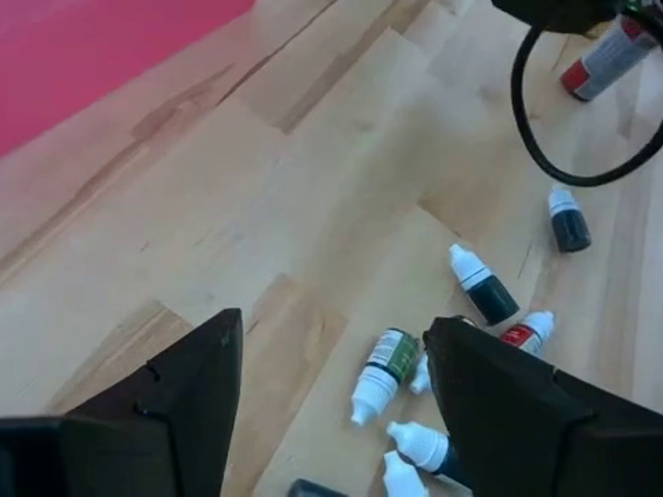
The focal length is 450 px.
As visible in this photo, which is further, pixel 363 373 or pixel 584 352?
pixel 584 352

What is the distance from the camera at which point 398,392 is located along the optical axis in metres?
0.22

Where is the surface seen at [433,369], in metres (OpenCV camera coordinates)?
(0.023, 0.028, 0.103)

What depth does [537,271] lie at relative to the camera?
0.951 feet

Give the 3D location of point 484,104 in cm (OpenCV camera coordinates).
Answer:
(11.7, -11.1, 35.3)

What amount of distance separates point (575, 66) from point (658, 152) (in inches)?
4.15

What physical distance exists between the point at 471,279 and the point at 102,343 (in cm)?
18.8

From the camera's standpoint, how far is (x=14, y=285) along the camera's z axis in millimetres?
179

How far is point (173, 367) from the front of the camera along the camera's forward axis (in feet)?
0.23

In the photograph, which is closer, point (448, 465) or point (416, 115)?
point (448, 465)

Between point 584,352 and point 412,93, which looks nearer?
point 584,352

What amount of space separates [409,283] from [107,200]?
16.3 cm

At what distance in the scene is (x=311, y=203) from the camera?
25.2 cm

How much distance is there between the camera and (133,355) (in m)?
0.18

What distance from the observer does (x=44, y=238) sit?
192 mm

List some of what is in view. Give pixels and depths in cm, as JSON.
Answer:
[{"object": "red-capped tube", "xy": [602, 60], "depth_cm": 37.3}]

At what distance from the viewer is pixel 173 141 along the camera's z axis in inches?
9.40

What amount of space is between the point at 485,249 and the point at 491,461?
8.51 inches
